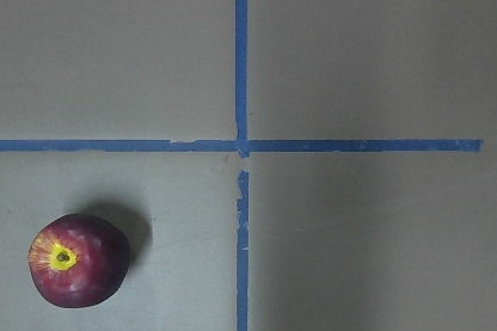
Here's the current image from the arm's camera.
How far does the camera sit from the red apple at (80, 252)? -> Around 42.4 cm
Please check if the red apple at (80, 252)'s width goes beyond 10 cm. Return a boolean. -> False
